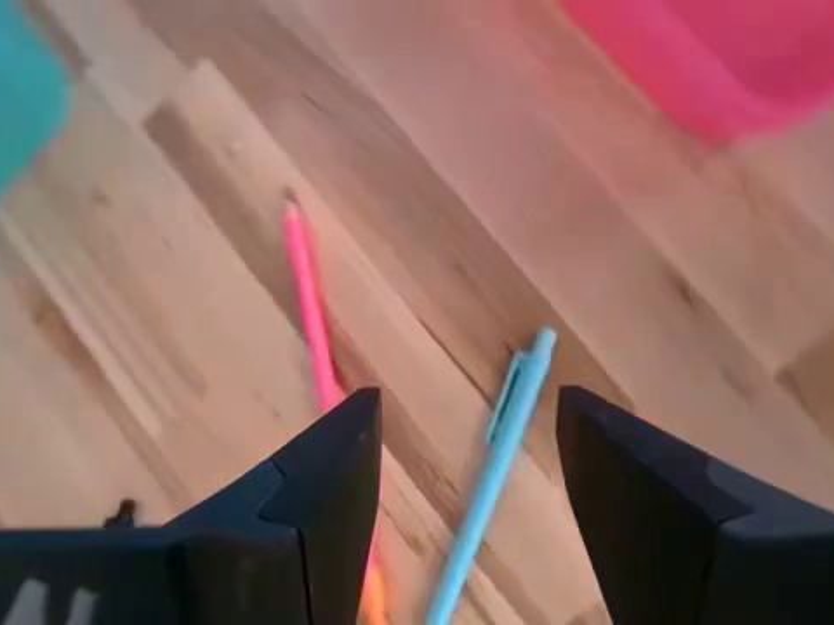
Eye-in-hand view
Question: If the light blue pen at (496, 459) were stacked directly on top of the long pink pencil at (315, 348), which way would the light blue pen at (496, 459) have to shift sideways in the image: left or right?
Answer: Left

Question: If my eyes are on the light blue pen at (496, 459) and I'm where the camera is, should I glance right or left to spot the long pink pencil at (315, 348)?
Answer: Left

